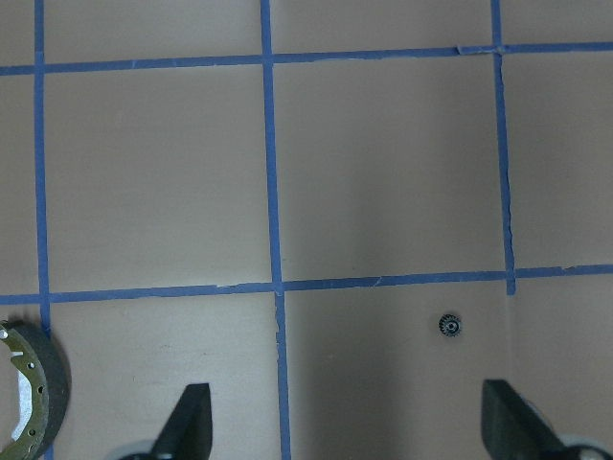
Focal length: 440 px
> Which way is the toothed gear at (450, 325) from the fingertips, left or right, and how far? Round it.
right by 13 cm
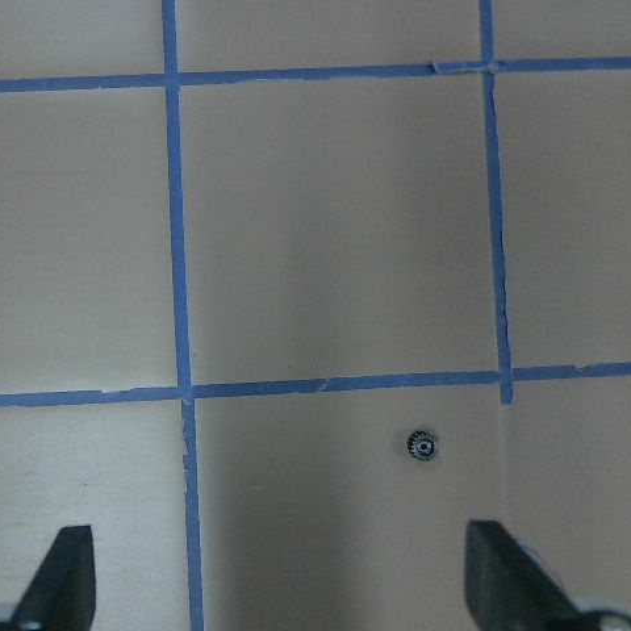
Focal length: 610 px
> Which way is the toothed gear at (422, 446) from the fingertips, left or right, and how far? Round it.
right by 13 cm
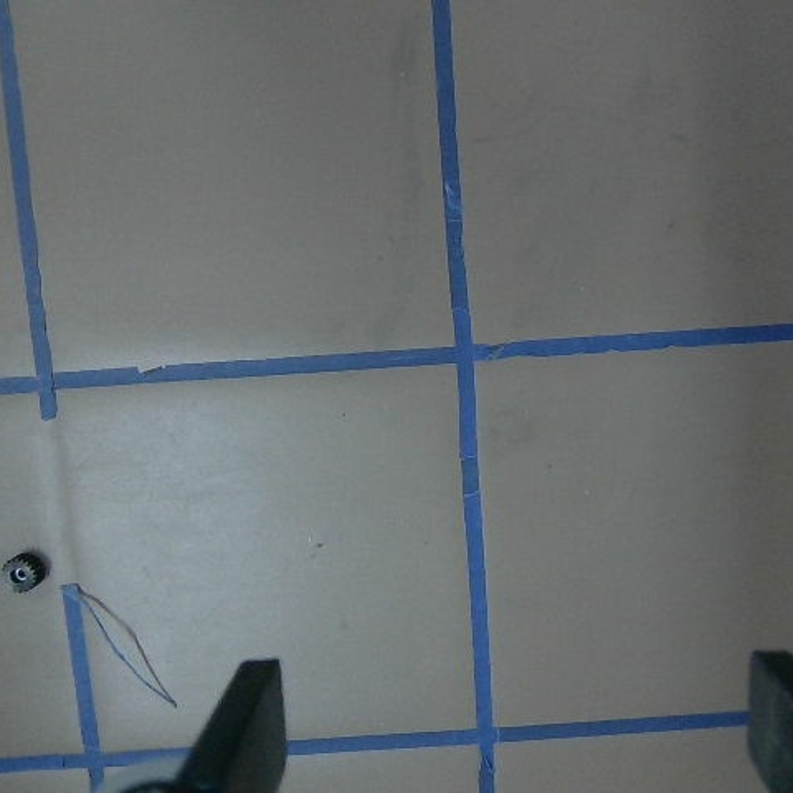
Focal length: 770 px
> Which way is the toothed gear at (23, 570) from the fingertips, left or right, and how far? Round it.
left by 27 cm
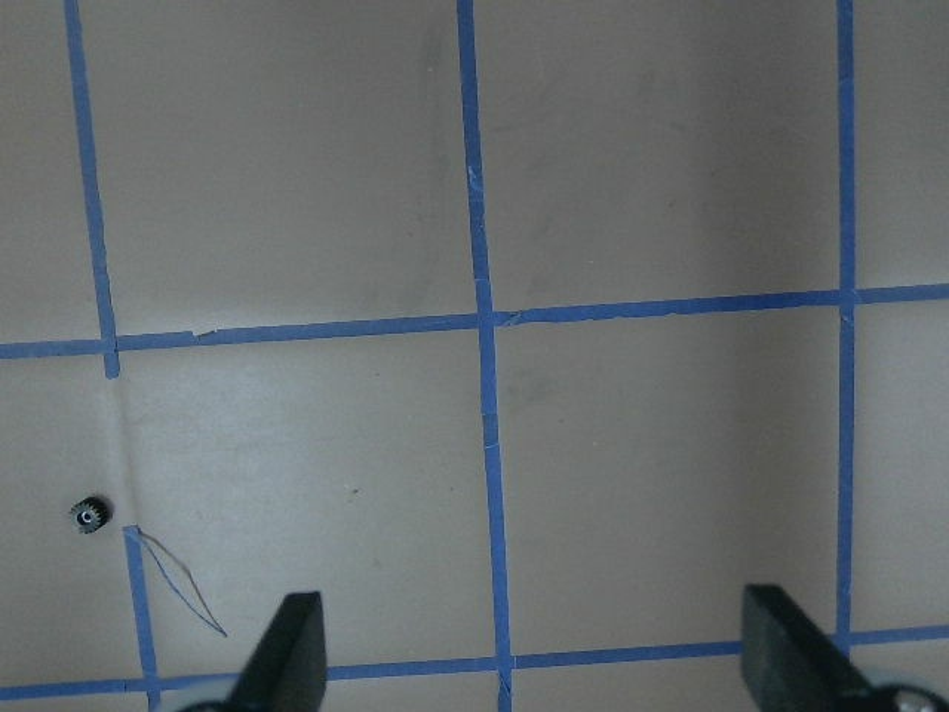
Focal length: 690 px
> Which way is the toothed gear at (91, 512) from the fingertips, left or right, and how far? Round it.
left by 27 cm
